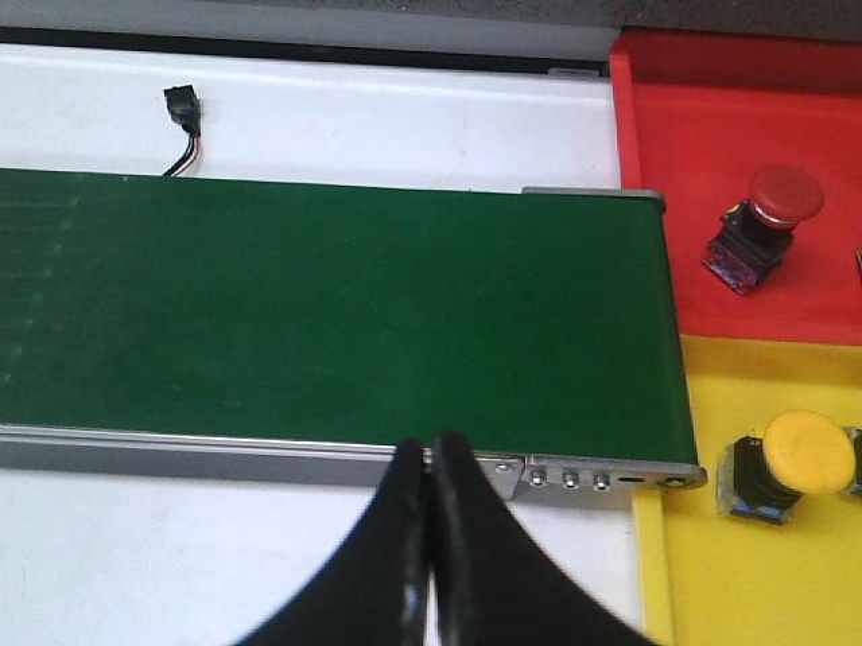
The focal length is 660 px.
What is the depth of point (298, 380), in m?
0.313
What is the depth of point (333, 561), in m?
0.076
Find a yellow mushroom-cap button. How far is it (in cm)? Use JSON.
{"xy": [810, 456], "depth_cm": 28.5}
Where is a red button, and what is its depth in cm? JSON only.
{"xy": [785, 194], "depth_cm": 35.4}
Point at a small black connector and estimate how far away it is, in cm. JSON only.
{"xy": [183, 106], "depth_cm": 47.5}
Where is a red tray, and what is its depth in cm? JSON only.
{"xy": [714, 108], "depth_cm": 49.1}
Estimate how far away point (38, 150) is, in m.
0.474
